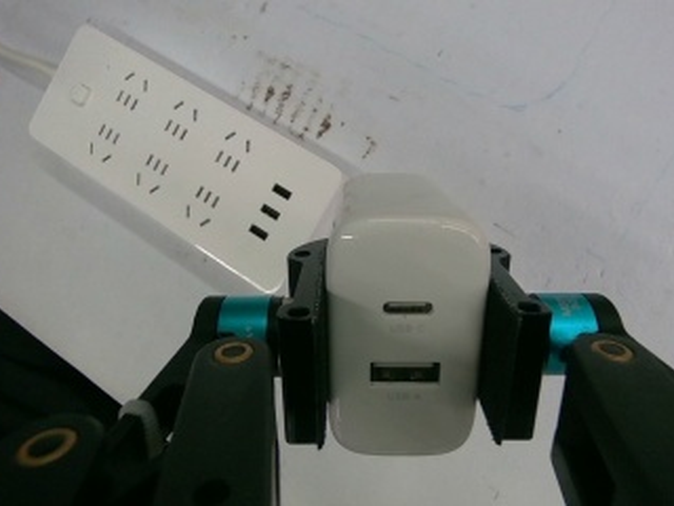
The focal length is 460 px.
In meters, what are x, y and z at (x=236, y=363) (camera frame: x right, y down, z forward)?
(-0.015, 0.017, 0.070)

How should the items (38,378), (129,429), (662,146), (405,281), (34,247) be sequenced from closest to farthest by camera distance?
(129,429)
(405,281)
(662,146)
(34,247)
(38,378)

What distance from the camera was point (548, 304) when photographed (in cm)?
8.9

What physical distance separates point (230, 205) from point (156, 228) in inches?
2.99

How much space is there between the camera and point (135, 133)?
296mm

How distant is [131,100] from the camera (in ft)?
0.974

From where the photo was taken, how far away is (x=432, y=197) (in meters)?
0.104

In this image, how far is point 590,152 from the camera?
0.260 meters

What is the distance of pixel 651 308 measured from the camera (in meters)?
0.250

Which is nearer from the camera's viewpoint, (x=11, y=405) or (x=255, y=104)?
(x=255, y=104)

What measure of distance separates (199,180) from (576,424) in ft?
0.845

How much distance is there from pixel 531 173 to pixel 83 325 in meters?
0.321

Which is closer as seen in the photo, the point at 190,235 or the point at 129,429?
the point at 129,429

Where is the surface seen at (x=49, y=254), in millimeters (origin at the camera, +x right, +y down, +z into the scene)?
(-213, 1, 342)

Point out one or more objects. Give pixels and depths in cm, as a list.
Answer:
- white USB charger (407, 317): 9.0 cm

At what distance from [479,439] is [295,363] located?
227 millimetres

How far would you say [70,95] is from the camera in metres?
0.307

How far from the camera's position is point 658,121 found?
9.94 inches
